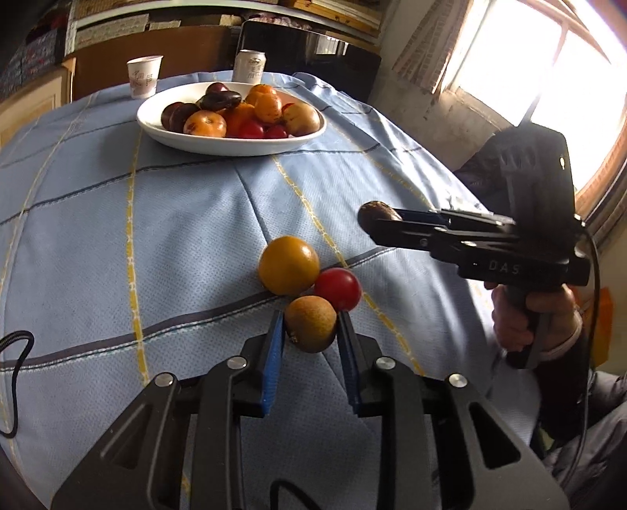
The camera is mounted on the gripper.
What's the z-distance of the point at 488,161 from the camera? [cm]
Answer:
approx. 94.3cm
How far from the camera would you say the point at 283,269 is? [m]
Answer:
approx. 0.137m
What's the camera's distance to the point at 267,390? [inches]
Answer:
approx. 2.8in
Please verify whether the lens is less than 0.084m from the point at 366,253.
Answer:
no
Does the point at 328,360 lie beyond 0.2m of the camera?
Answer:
no
